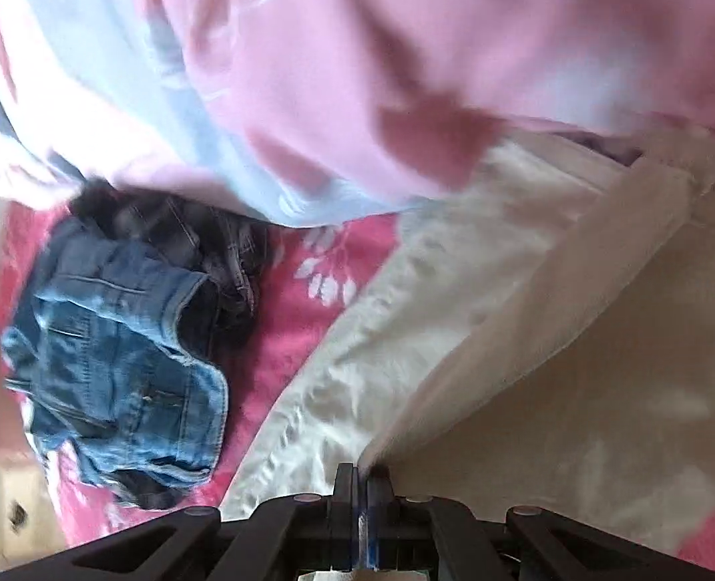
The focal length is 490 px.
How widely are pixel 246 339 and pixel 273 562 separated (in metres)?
0.283

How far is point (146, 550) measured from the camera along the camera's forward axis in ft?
0.231

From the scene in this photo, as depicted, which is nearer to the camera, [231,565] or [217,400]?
[231,565]

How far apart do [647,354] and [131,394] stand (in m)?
0.323

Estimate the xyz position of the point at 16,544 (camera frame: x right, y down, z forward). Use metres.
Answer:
(-0.900, 0.626, 0.935)

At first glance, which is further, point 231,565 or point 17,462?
point 17,462

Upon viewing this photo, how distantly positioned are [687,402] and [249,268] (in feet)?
0.900

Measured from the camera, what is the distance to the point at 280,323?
33.0 cm

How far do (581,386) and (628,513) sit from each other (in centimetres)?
5.8

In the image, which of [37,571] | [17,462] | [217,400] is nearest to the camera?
[37,571]

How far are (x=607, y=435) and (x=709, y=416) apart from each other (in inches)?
1.82

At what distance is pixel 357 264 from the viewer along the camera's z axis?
29.9cm

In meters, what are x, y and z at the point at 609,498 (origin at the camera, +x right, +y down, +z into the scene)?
(0.103, 0.082, 0.169)

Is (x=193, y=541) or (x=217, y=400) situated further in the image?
(x=217, y=400)

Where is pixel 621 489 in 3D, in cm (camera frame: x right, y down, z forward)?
(10.8, 7.8, 16.8)

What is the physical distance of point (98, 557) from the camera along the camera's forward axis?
0.063 meters

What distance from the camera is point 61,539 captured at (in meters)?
1.054

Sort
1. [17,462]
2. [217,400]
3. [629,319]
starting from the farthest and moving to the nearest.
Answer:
[17,462]
[217,400]
[629,319]

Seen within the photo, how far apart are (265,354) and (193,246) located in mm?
94

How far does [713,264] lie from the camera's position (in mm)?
167

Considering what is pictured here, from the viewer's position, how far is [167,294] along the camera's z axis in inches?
12.60

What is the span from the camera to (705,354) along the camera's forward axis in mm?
164

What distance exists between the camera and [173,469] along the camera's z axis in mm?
335
